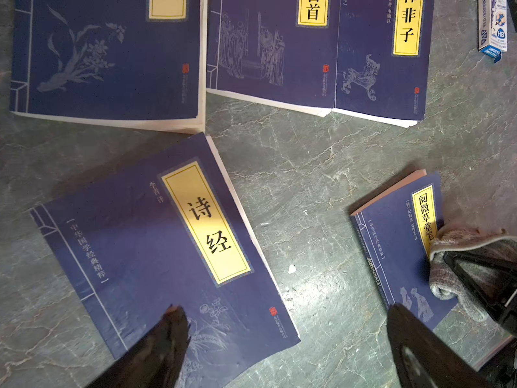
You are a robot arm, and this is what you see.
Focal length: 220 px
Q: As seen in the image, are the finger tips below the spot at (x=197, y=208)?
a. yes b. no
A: a.
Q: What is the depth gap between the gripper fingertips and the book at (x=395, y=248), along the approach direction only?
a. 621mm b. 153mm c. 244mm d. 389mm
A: b.
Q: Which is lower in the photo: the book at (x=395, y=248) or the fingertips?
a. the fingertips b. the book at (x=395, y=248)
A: a.
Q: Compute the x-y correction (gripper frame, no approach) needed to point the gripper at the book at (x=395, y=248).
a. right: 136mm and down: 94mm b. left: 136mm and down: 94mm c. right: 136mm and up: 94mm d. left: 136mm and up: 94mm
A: a.
